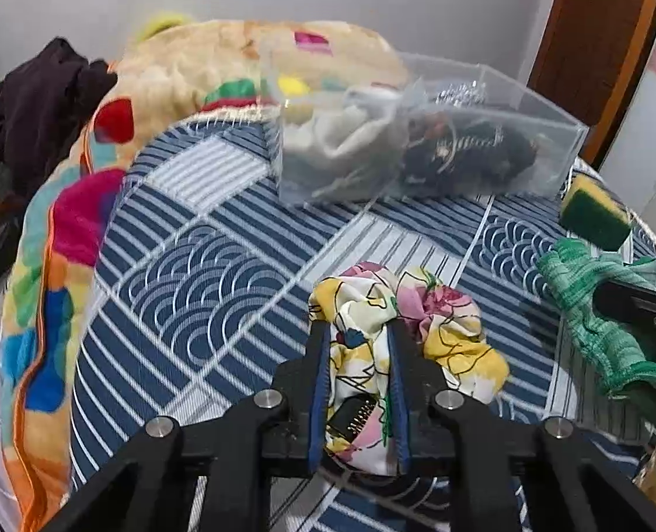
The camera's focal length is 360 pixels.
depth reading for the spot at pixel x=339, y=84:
333 millimeters
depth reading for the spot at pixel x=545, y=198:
275 millimeters
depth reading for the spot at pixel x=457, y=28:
1528 millimeters
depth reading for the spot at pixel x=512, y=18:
1545 millimeters
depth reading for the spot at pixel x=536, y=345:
169 millimeters
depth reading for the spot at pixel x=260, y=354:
156 millimeters
